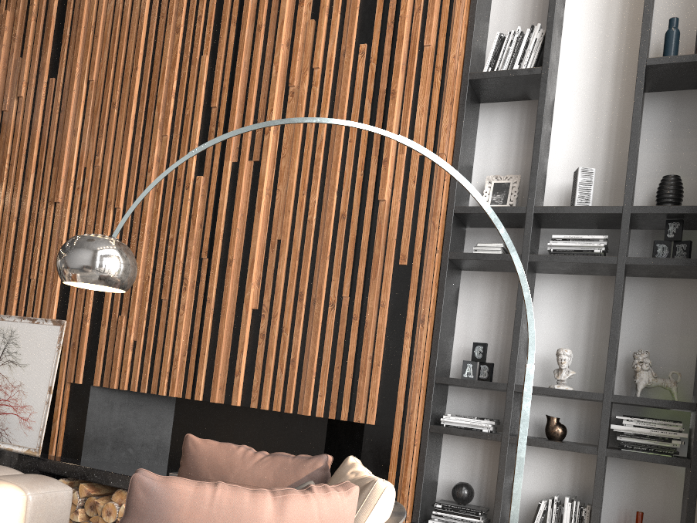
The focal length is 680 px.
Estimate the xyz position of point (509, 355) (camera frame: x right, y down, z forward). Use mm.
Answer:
(996, 583, 4148)

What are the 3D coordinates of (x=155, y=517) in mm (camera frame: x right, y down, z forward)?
(-555, 732, 1846)

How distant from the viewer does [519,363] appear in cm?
388

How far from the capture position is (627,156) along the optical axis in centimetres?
415

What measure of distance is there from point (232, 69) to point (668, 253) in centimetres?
301

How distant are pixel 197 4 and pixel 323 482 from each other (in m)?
3.62

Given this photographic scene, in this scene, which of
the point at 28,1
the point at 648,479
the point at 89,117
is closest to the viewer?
the point at 648,479

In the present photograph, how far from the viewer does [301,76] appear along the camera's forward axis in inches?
179

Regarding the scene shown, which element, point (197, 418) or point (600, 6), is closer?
point (600, 6)

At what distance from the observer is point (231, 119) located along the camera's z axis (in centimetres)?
471

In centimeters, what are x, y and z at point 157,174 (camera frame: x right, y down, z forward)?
(-135, -60, 489)

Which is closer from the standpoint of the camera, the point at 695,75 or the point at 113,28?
the point at 695,75

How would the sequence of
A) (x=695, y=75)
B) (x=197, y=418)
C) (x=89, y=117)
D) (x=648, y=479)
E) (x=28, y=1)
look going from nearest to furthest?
(x=648, y=479) → (x=695, y=75) → (x=197, y=418) → (x=89, y=117) → (x=28, y=1)

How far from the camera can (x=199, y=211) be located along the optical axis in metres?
4.68

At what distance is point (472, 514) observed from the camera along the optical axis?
3760mm

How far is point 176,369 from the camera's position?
14.7ft

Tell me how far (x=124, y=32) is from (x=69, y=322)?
2.18m

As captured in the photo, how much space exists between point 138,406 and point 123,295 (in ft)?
2.74

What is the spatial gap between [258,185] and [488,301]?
1.67 metres

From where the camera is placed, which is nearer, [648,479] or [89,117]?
[648,479]

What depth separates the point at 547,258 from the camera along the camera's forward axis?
3864 millimetres

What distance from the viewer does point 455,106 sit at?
4.24m

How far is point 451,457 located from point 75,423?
2721 mm
